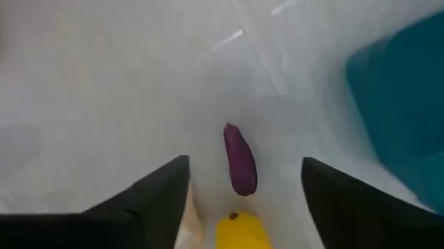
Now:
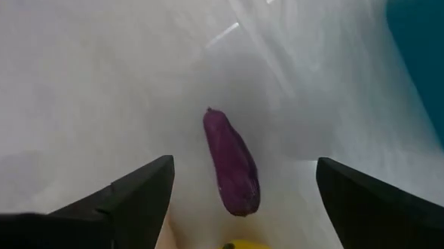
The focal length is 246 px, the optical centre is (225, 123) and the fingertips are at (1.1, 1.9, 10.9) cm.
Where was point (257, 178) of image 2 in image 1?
[256, 170]
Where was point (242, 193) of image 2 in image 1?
[246, 181]
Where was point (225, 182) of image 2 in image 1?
[235, 173]
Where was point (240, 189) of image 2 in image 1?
[244, 178]
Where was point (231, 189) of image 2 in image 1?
[239, 178]
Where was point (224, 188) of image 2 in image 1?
[234, 176]
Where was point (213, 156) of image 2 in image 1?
[228, 154]
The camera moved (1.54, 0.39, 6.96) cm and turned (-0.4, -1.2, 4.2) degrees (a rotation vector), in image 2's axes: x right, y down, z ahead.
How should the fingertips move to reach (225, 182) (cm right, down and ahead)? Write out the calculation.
Same point in image 1: (235, 173)
Lens distortion: small
Corrected for the turn = (235, 173) rotated by (0.4, 1.2, -4.2) degrees = (244, 170)
Shift in x = 244 - 225 = 19 px
Pixels from centre = 244 - 225 = 19 px
Depth = (focal length * move right - pixels from centre * move ahead) / shift = (246 * 1.54 - 19 * 6.96) / 19 = (378.84 - 132.24) / 19 = 246.6 / 19 = 13.0 cm
Right of the camera = (x - centre x) * depth / focal length = (225 - 225) * 13.0 / 246 = 0.0 cm
Down from the camera = (y - centre y) * depth / focal length = (182 - 123) * 13.0 / 246 = 3.1 cm
Offset = (right, down, depth) - fingertips = (0.0, 3.1, 13.0) - (1.1, 1.9, 10.9) = (-1.1, 1.2, 2.1) cm
Between the fingers? no
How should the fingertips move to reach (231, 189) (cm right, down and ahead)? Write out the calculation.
Same point in image 1: (239, 178)
Lens distortion: small
Corrected for the turn = (239, 178) rotated by (0.4, 1.2, -4.2) degrees = (248, 175)
Shift in x = 248 - 231 = 17 px
Pixels from centre = 248 - 225 = 23 px
Depth = (focal length * move right - pixels from centre * move ahead) / shift = (246 * 1.54 - 23 * 6.96) / 17 = (378.84 - 160.08) / 17 = 218.76 / 17 = 12.9 cm
Right of the camera = (x - centre x) * depth / focal length = (231 - 225) * 12.9 / 246 = 0.3 cm
Down from the camera = (y - centre y) * depth / focal length = (189 - 123) * 12.9 / 246 = 3.5 cm
Offset = (right, down, depth) - fingertips = (0.3, 3.5, 12.9) - (1.1, 1.9, 10.9) = (-0.8, 1.6, 2.0) cm
Between the fingers? no
